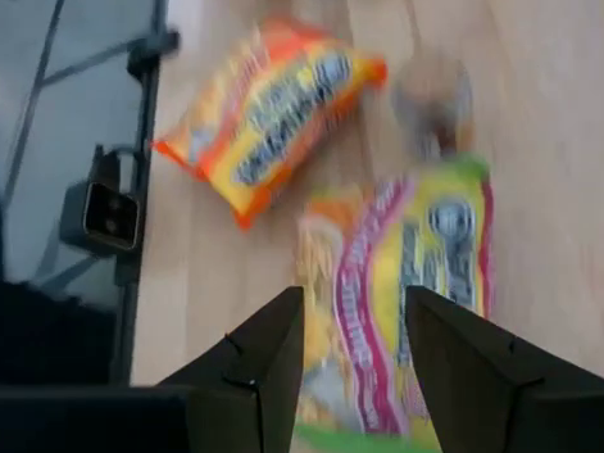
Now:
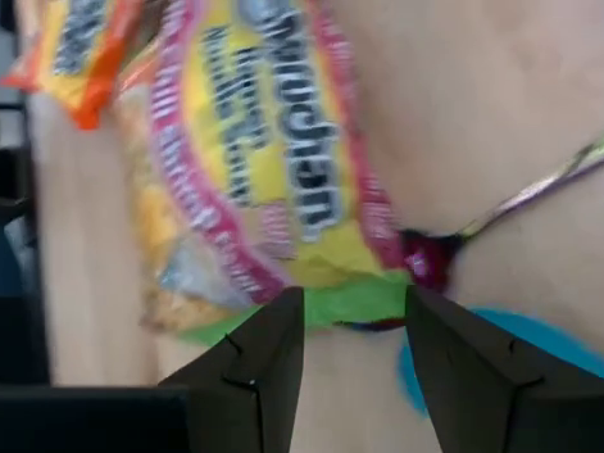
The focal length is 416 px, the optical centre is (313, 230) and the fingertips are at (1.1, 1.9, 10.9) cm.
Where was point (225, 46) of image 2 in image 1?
[417, 242]
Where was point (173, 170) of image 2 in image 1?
[350, 313]
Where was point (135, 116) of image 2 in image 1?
[317, 246]
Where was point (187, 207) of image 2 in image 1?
[353, 345]
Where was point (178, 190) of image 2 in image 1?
[351, 331]
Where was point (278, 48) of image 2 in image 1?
[456, 259]
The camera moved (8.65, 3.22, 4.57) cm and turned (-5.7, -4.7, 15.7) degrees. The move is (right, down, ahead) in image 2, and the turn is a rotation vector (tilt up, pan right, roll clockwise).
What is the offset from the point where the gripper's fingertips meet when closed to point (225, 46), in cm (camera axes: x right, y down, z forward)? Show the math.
Match in image 1: (417, 242)
Lens distortion: small
With the camera's turn undone = (417, 242) rotated by (5.7, 4.7, -15.7) degrees = (448, 167)
Disparity in x = 448 - 225 = 223 px
Pixels from centre = 448 - 313 = 135 px
Depth = (focal length × move right - pixels from centre × move ahead) / disparity = (416 × 8.65 - 135 × 4.57) / 223 = (3598.4 - 616.95) / 223 = 2981.45 / 223 = 13.4 cm
Right of the camera = (x - centre x) × depth / focal length = (225 - 313) × 13.4 / 416 = -2.8 cm
Down from the camera = (y - centre y) × depth / focal length = (46 - 230) × 13.4 / 416 = -5.9 cm
Offset = (right, down, depth) - fingertips = (-2.8, -5.9, 13.4) - (1.1, 1.9, 10.9) = (-3.9, -7.8, 2.5) cm
Between the fingers? no
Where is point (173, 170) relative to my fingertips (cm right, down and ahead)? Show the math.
Match in image 1: (350, 313)
Lens distortion: small
With the camera's turn undone = (350, 313) rotated by (5.7, 4.7, -15.7) degrees = (399, 254)
Disparity in x = 399 - 173 = 226 px
Pixels from centre = 399 - 313 = 86 px
Depth = (focal length × move right - pixels from centre × move ahead) / disparity = (416 × 8.65 - 86 × 4.57) / 226 = (3598.4 - 393.02) / 226 = 3205.38 / 226 = 14.2 cm
Right of the camera = (x - centre x) × depth / focal length = (173 - 313) × 14.2 / 416 = -4.8 cm
Down from the camera = (y - centre y) × depth / focal length = (170 - 230) × 14.2 / 416 = -2.0 cm
Offset = (right, down, depth) - fingertips = (-4.8, -2.0, 14.2) - (1.1, 1.9, 10.9) = (-5.9, -3.9, 3.3) cm
Between the fingers? no
